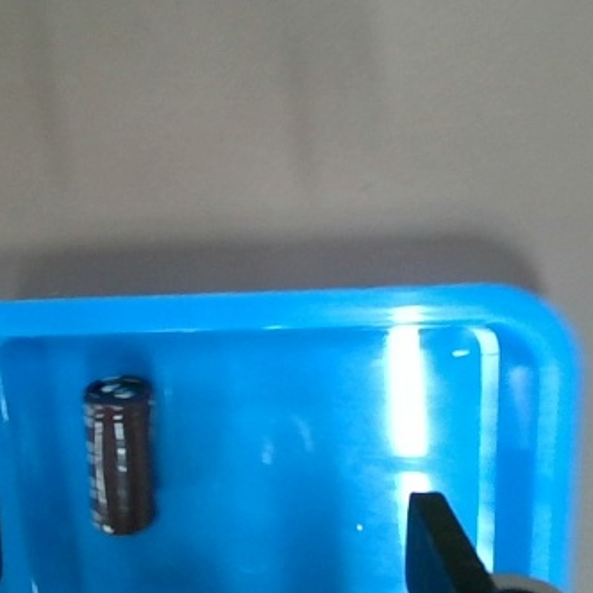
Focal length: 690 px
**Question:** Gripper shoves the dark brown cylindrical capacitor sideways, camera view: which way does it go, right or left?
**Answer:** left

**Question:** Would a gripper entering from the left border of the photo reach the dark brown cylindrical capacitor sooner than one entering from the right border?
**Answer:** yes

